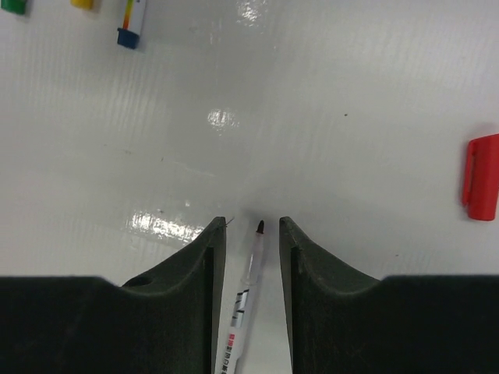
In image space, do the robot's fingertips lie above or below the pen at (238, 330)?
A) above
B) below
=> A
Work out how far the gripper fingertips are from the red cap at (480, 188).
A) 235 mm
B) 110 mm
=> B
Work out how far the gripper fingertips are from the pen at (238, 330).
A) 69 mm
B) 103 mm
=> A
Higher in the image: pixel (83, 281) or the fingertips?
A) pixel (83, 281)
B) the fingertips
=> B
